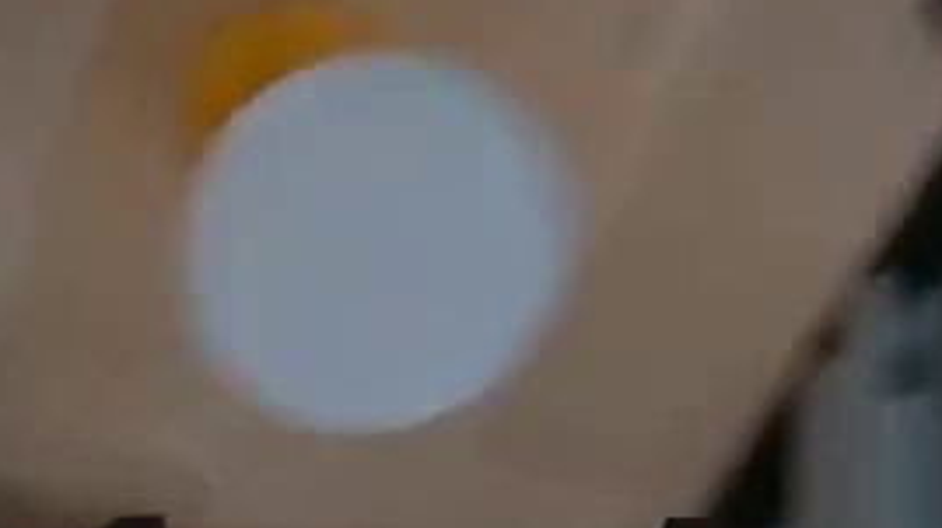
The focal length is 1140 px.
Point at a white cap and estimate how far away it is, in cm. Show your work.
Location: (376, 243)
Edge pixels: (379, 43), (379, 431)
Size in pixels = 431 - 43 = 388 px
Physical size ≈ 4.6 cm
Distance = focal length · physical size / size in pixels = 1140 · 4.6 / 388 = 13.5 cm
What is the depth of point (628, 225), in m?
0.208
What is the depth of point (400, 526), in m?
0.231
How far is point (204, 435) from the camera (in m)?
0.213
